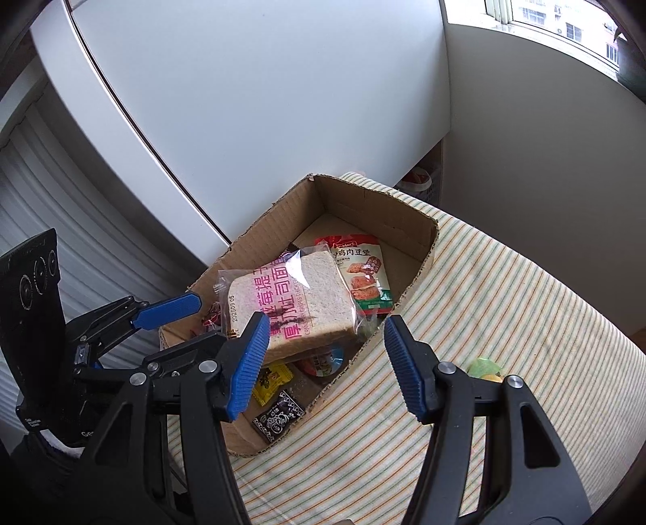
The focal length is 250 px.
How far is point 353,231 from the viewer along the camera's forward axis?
0.961 feet

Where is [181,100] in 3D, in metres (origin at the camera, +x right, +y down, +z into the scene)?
(-0.135, -0.146, 0.172)

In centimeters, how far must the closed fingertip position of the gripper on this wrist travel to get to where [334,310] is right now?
6.3

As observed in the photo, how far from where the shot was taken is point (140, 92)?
0.137 m

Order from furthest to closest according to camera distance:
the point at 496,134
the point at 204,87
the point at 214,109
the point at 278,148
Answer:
the point at 496,134
the point at 278,148
the point at 214,109
the point at 204,87

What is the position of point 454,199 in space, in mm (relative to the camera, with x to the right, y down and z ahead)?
(446, -190, 752)

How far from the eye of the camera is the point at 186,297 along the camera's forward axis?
0.169m

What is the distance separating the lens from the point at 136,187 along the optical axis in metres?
0.178

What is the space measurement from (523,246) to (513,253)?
58.9 cm

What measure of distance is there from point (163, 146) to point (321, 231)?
0.206 m

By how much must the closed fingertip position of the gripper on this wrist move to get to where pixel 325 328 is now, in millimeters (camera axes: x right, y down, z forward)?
(0, 20, 53)

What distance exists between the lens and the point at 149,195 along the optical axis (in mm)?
192

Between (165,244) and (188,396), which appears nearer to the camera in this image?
(188,396)

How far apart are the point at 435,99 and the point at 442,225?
1.308ft

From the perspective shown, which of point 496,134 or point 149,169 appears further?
point 496,134

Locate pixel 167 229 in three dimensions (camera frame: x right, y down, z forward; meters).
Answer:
(-0.166, -0.027, 0.224)

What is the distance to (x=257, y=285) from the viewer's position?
20.4cm

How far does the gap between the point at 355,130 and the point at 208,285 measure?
1.002 ft

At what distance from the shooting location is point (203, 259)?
0.274 meters

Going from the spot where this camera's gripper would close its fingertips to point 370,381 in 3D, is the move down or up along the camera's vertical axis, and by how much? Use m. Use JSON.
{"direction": "down", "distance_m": 0.077}

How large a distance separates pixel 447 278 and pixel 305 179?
193mm

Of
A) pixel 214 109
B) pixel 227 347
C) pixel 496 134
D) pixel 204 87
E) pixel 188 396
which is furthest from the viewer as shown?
pixel 496 134

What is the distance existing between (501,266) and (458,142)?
20.94 inches

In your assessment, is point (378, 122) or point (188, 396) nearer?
point (188, 396)

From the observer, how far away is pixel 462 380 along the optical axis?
0.208ft

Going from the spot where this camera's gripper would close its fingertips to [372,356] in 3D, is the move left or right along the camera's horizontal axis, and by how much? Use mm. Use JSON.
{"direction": "right", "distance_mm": 43}

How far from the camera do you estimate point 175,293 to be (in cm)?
41.3
